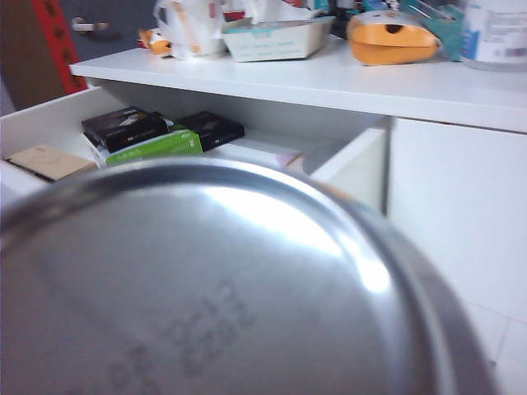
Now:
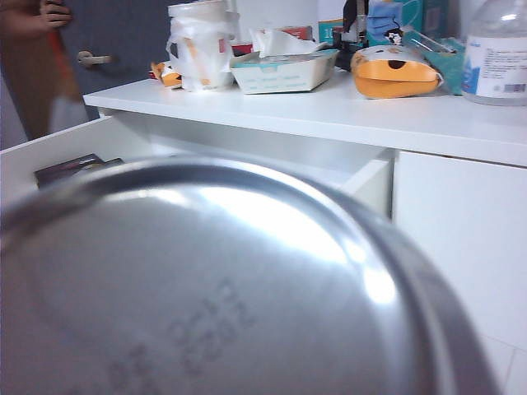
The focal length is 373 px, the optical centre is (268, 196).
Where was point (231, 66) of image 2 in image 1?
[223, 32]
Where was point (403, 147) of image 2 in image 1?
[401, 114]
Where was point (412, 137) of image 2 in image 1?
[410, 104]
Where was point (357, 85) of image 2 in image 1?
[353, 52]
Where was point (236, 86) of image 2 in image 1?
[228, 54]
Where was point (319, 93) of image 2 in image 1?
[314, 60]
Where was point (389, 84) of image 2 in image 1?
[386, 50]
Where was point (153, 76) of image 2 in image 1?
[142, 45]
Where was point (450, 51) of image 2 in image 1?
[448, 18]
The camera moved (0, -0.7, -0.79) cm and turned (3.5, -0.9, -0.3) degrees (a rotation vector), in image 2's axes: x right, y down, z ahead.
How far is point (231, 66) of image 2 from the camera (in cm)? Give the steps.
In image 1: (223, 32)
Lens distortion: small
Without the rotation = (223, 32) rotated by (-3.5, 0.9, 0.3) degrees = (231, 59)
Shift in y = 59 - 66 = -7 px, too small to triangulate
Depth by eye: about 53.9 cm
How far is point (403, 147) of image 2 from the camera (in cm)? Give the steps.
In image 1: (401, 114)
Lens distortion: small
Without the rotation = (401, 114) rotated by (-3.5, 0.9, 0.3) degrees = (406, 138)
Shift in y = 138 - 147 = -9 px, too small to triangulate
Depth by eye: about 35.0 cm
